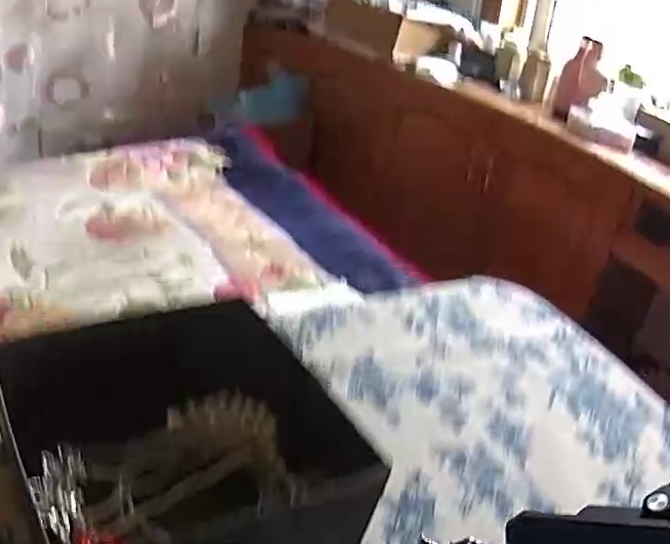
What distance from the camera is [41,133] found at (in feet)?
6.32

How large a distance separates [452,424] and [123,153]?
1217mm

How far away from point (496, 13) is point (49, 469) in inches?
79.21

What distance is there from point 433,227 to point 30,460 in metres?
1.54

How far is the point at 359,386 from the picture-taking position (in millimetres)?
355

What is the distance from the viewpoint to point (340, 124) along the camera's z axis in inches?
76.36

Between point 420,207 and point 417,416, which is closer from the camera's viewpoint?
point 417,416

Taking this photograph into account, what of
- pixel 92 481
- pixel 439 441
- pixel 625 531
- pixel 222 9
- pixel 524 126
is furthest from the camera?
pixel 222 9

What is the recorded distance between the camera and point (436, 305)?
17.98 inches

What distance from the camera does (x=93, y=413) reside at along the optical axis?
0.28 metres

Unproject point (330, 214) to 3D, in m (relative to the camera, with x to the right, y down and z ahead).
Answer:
(-0.006, -0.116, 1.267)

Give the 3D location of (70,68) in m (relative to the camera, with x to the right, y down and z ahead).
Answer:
(-0.821, -0.706, 1.878)

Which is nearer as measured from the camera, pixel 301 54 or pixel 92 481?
pixel 92 481

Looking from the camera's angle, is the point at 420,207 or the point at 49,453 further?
the point at 420,207

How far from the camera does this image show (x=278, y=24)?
2.14 m

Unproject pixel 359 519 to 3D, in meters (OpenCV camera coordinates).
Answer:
(0.012, 0.095, 0.232)

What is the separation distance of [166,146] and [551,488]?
1310mm

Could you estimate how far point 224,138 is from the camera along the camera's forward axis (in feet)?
4.99

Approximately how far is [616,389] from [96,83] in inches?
76.86

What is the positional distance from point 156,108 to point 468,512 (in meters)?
2.07

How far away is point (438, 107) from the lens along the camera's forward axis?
163.6 centimetres

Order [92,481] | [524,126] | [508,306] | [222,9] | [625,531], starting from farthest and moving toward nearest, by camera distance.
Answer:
1. [222,9]
2. [524,126]
3. [508,306]
4. [92,481]
5. [625,531]

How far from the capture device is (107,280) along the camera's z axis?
92.1 cm
